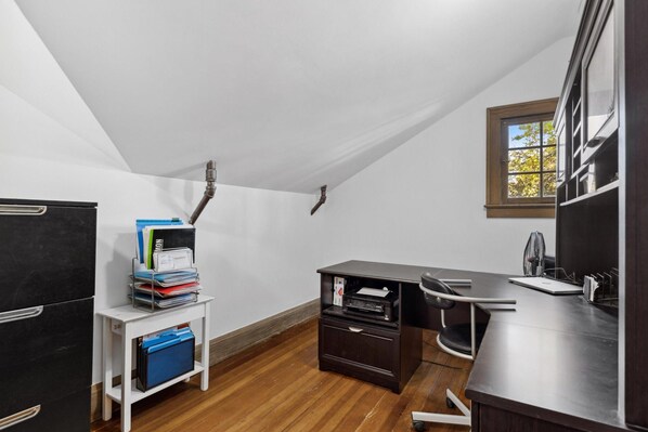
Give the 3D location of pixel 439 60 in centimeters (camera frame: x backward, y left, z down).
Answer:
(-224, -78, -106)

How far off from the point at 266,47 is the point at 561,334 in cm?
170

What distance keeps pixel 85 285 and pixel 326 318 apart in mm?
1600

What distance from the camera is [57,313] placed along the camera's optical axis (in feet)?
4.81

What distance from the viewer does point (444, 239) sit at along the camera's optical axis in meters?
3.48

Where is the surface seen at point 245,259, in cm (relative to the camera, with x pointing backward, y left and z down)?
(-305, 72, 40)

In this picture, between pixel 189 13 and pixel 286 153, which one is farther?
pixel 286 153

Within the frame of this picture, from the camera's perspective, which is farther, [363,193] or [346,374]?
[363,193]

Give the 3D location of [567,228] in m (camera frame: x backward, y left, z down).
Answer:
(-2.21, -1.63, 0.09)

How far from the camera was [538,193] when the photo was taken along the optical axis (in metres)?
3.09

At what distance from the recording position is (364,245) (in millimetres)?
3981

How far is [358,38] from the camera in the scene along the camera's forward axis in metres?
1.71

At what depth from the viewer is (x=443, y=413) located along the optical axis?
2.06m

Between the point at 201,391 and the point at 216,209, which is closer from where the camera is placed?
the point at 201,391

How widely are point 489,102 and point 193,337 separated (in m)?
3.30

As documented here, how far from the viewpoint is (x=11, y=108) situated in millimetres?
1549

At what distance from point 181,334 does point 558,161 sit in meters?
2.80

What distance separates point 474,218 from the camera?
332 cm

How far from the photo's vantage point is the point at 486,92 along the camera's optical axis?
3253 millimetres

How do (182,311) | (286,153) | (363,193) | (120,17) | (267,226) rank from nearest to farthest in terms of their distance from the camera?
(120,17) → (182,311) → (286,153) → (267,226) → (363,193)

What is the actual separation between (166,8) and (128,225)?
1386 millimetres

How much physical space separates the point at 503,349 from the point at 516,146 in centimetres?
271

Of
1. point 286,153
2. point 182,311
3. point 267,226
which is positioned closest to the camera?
point 182,311
